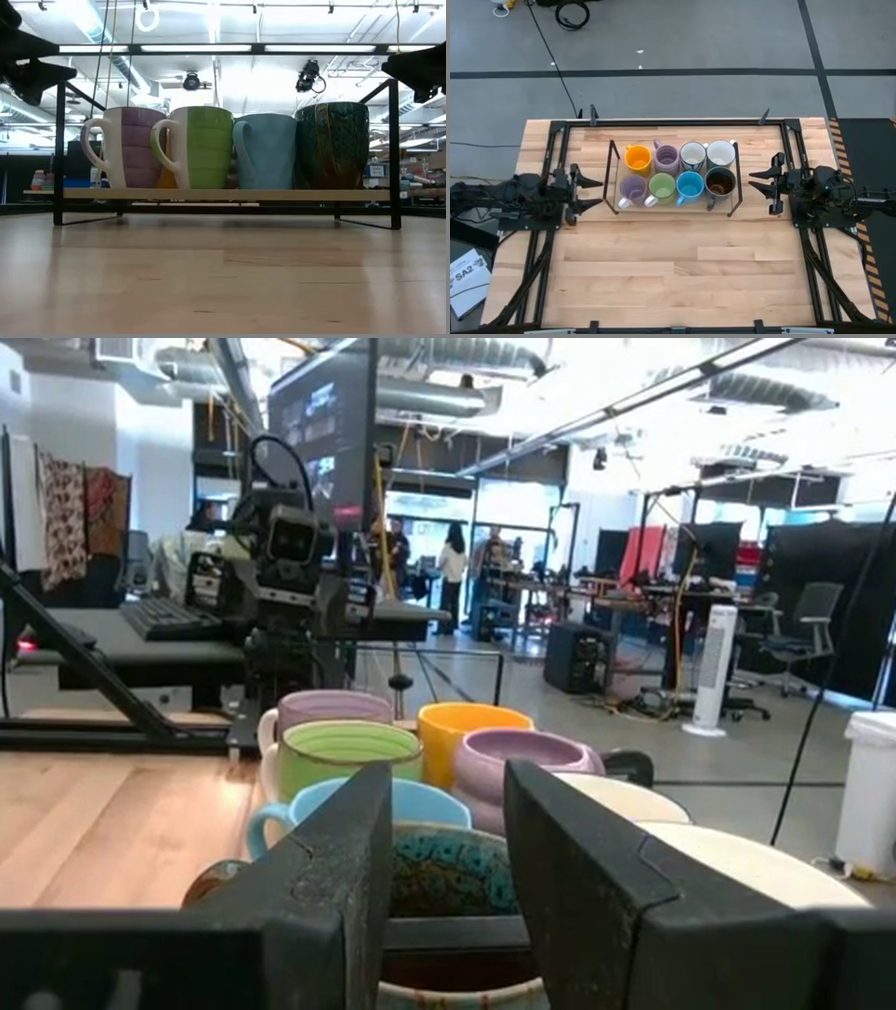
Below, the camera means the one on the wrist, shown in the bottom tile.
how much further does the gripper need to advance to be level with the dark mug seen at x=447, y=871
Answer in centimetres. 10.3
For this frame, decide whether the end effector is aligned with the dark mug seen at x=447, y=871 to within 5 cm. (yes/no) no
